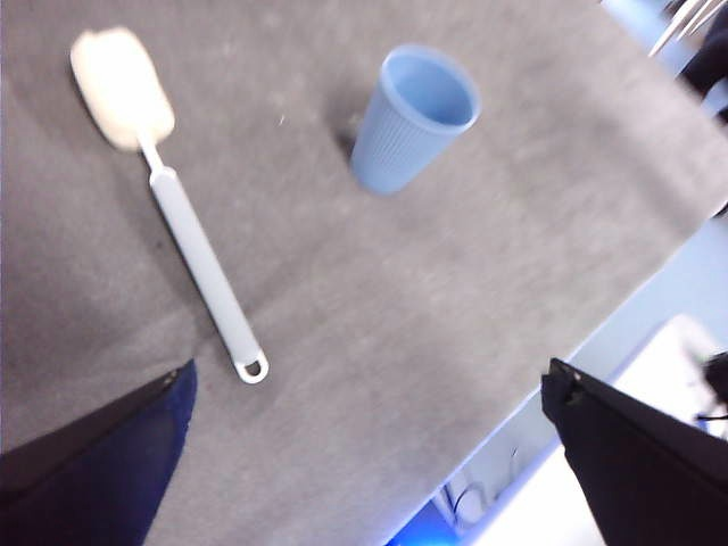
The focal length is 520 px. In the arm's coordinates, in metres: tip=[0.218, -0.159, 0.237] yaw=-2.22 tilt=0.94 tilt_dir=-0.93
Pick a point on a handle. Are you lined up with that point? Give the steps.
Handle: at (246, 353)
Where the gripper would land, going straight down: (241, 495)
Offset right in the image ~ -0.010 m
Offset up in the image ~ 0.086 m
Image right, in the arm's axes = (cos(yaw), sin(yaw)) = (cos(-2.22), sin(-2.22)) = (-0.605, -0.797)
Image up, in the arm's axes = (-sin(yaw), cos(yaw)) = (0.797, -0.605)
Move = offset right * image right + offset up * image up = -0.010 * (-0.605, -0.797) + 0.086 * (0.797, -0.605) = (0.075, -0.044) m
New position = tip + move = (0.218, -0.159) + (0.075, -0.044) = (0.293, -0.203) m
Length of the move = sqrt(0.075**2 + (-0.044)**2) = 0.087 m
Lined up (within 0.02 m)? 0.087 >= 0.02, so no
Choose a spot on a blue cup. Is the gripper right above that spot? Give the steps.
Blue cup: at (423, 102)
Where the gripper would land, going straight down: (241, 495)
Offset right in the image ~ 0.098 m
Offset up in the image ~ 0.290 m
Image right, in the arm's axes = (cos(yaw), sin(yaw)) = (cos(-2.22), sin(-2.22)) = (-0.605, -0.797)
Image up, in the arm's axes = (-sin(yaw), cos(yaw)) = (0.797, -0.605)
Move = offset right * image right + offset up * image up = 0.098 * (-0.605, -0.797) + 0.290 * (0.797, -0.605) = (0.172, -0.254) m
New position = tip + move = (0.218, -0.159) + (0.172, -0.254) = (0.390, -0.413) m
Length of the move = sqrt(0.172**2 + (-0.254)**2) = 0.307 m
Lined up (within 0.02 m)? 0.307 >= 0.02, so no
